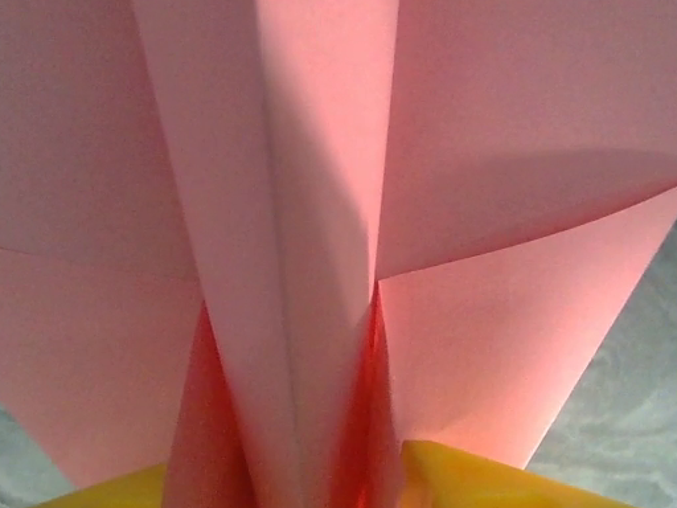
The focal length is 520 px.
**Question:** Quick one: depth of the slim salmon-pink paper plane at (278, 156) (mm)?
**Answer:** The camera is 65 millimeters from the slim salmon-pink paper plane at (278, 156).

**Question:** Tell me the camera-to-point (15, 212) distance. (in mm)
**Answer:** I'd say 81 millimeters.

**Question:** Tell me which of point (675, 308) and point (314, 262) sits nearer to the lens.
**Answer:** Point (314, 262) is nearer the lens.

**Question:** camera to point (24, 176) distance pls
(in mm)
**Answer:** It's roughly 80 millimeters from the lens.

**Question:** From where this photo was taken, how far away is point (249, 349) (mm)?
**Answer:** The camera is 72 millimeters from point (249, 349).

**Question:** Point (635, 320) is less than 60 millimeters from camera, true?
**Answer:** no

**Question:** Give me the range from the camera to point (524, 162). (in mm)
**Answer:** Around 84 millimeters.

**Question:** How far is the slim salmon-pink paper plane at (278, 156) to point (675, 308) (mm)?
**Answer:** That's roughly 75 millimeters.

